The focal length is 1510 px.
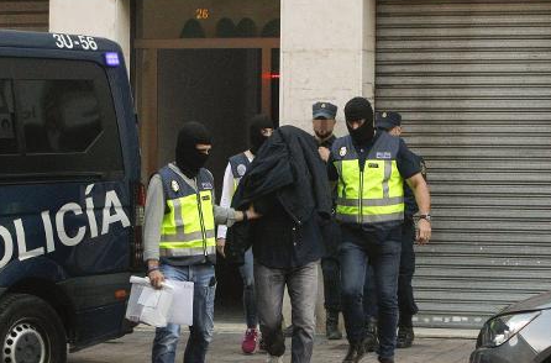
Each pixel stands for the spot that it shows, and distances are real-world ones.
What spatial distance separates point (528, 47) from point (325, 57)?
174 cm

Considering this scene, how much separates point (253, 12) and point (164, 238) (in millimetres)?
4862

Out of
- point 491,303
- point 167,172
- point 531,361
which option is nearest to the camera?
point 531,361

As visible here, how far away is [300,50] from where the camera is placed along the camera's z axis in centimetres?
1315

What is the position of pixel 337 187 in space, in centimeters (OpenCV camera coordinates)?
(42, 4, 1023)

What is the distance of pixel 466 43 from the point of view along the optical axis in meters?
13.1

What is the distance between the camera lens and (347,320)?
400 inches

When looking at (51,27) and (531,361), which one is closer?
(531,361)

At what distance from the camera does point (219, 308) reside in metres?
14.4

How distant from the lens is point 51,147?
9676 mm

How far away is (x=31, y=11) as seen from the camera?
14.1 meters

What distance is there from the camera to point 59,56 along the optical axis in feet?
32.5

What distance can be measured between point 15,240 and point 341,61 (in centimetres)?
454

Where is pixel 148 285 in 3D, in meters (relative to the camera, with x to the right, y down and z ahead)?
(-0.76, 0.63, 9.10)

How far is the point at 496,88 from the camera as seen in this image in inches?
514

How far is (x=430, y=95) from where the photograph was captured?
13.2 meters

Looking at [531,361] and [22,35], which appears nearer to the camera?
[531,361]

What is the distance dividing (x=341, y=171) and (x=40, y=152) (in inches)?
79.9

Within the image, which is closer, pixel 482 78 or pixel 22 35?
pixel 22 35

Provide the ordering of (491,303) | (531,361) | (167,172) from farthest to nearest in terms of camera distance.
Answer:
(491,303) → (167,172) → (531,361)

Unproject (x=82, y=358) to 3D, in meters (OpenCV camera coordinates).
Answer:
(-1.46, 1.34, 11.41)

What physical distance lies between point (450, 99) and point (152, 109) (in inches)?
111

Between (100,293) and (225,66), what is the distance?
4342 mm
